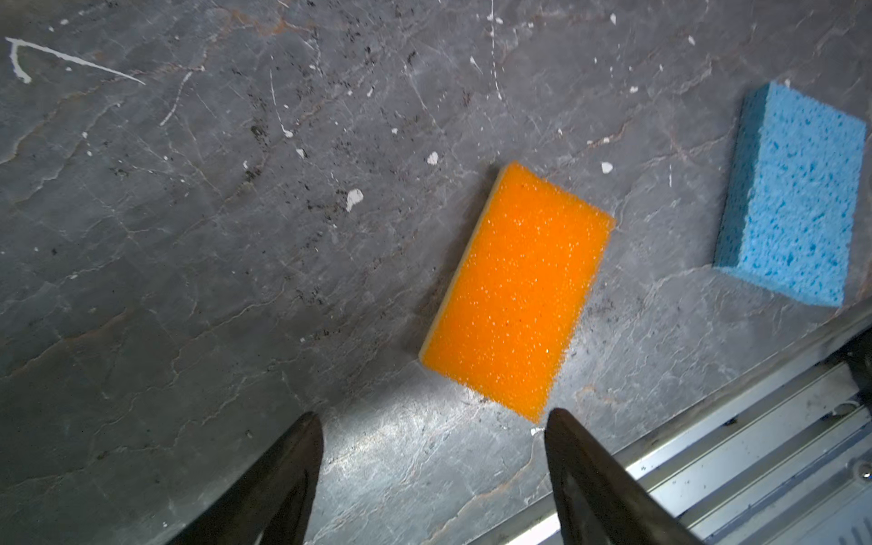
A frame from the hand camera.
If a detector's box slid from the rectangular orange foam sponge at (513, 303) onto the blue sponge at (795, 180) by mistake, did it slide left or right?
Right.
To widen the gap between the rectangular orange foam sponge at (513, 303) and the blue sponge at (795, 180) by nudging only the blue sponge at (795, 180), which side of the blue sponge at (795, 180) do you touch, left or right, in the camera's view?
Left.
